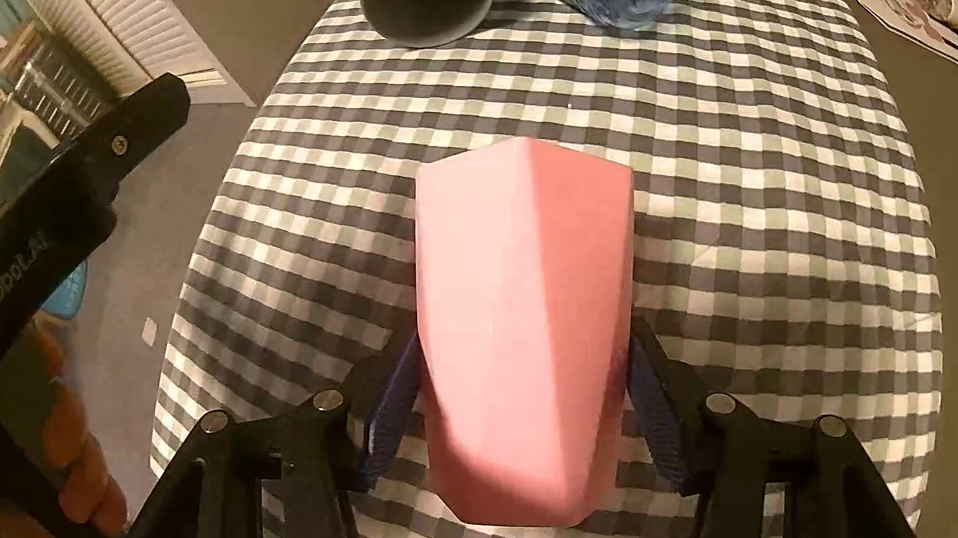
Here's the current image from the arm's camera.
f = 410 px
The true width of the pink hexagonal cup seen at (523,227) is 0.052 m.
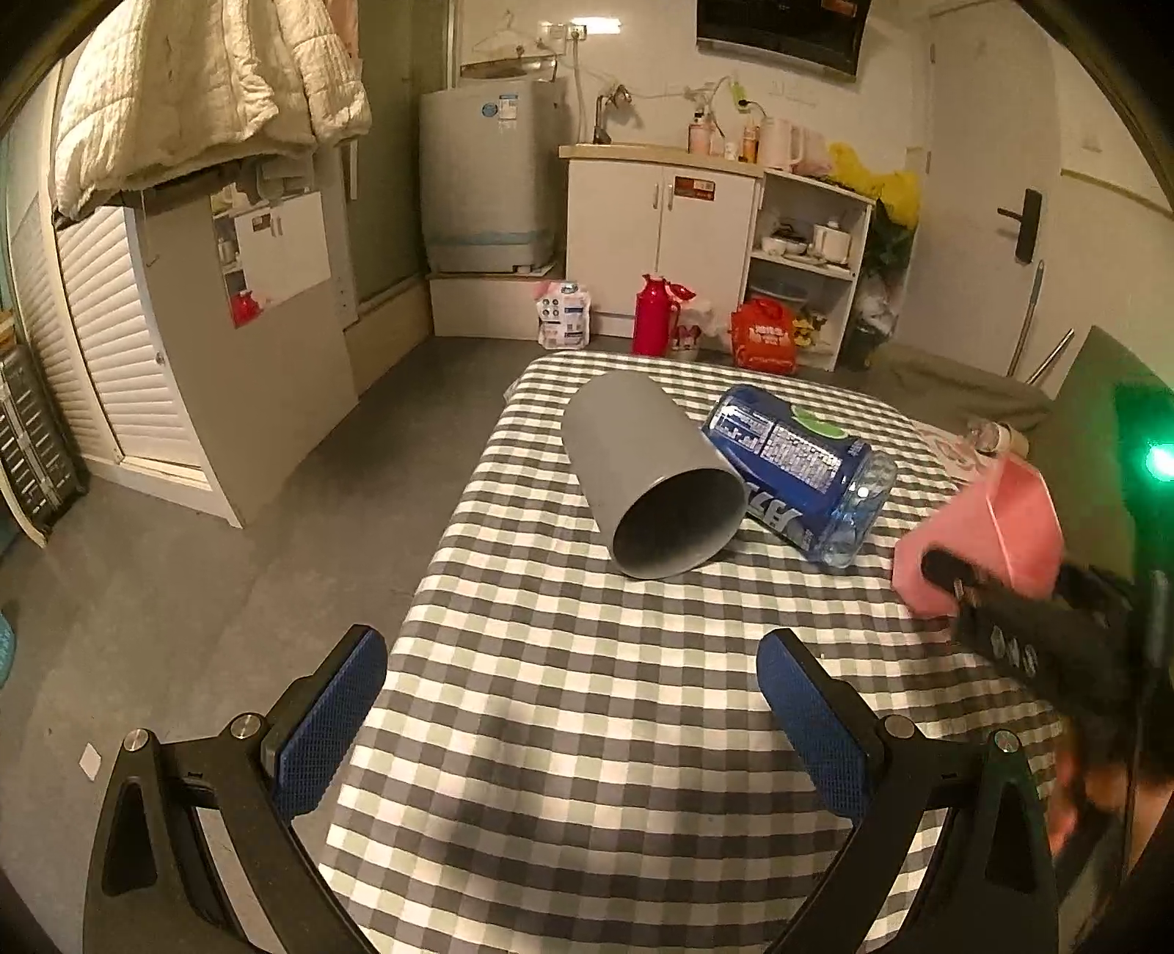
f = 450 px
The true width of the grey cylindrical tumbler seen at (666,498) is 0.062 m.
